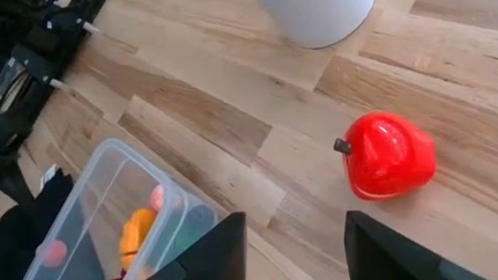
1. how much up/down does the arm need to go, in the end effector's frame, to face the white pot at (320, 7) straight on
Measure in mm. Leave out the unit. Use signs: + is up.
+68
2. What's the horizontal offset of the red toy pepper at (387, 148) from the tool tip in this view? Measure in mm. Leave out the unit. Use signs: + is right.
+66
3. Quick check: fingertips to the red toy pepper at (387, 148), along the approach axis, how far? Measure in mm. Leave out the unit.
125
4. The white pot at (320, 7): still ahead of the fingertips after they advance 120 mm in the direction they face?
yes
5. Looking at the gripper, is the white pot at (320, 7) off to its left or its right?
right
